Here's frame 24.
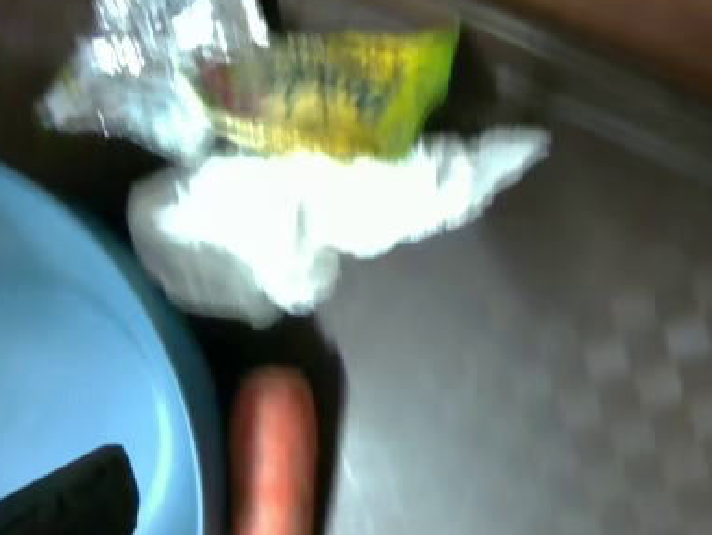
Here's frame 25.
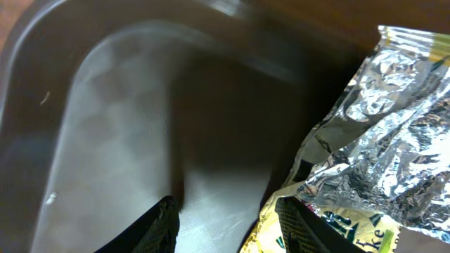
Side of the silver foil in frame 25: right.
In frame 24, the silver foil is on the left.
